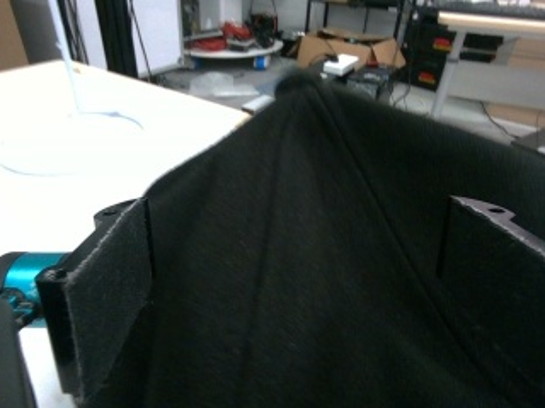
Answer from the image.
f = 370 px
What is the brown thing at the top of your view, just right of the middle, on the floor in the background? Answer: An open cardboard box
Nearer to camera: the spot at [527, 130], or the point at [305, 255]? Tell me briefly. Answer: Should be the point at [305, 255].
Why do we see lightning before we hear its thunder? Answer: Light travels through air much faster than sound does.
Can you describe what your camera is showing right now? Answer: A piece of black fabric is raised between my two dark gripper fingers above a white table, with a cluttered workspace in the background.
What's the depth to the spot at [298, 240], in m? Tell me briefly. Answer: Around 0.12 meters.
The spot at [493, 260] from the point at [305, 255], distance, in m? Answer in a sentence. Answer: I'd say 0.05 meters.
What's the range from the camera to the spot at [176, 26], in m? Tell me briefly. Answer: Maybe 2.42 meters.
